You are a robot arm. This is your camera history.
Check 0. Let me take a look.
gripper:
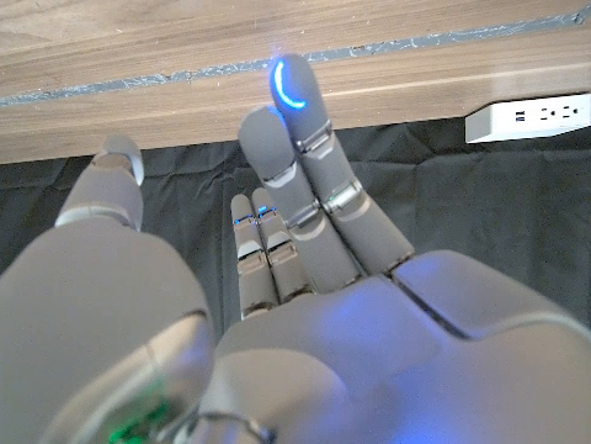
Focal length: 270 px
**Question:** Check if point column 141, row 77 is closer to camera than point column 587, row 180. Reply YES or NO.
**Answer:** YES

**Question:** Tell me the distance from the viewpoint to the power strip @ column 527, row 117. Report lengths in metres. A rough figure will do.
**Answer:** 0.47

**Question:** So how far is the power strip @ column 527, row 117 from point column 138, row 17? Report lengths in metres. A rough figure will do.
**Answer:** 0.55

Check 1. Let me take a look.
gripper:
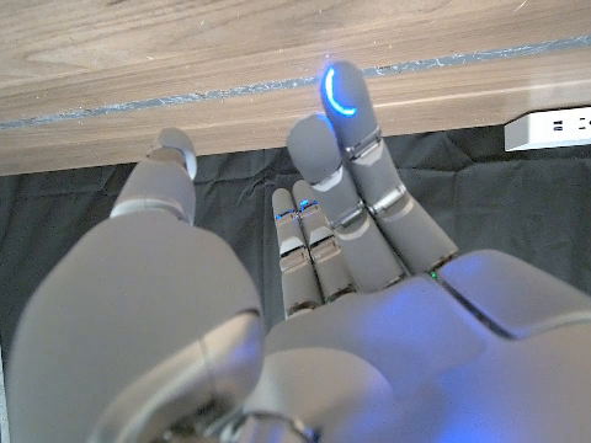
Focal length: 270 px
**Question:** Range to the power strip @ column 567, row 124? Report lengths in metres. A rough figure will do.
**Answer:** 0.40

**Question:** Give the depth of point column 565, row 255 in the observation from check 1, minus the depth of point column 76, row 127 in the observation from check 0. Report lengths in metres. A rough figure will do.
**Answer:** 0.11

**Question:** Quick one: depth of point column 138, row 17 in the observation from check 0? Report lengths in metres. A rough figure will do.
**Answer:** 0.19

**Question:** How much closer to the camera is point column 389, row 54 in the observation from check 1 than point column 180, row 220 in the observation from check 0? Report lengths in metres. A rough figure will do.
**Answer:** 0.33

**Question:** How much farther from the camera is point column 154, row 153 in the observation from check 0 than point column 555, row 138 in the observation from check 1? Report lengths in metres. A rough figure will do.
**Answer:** 0.15

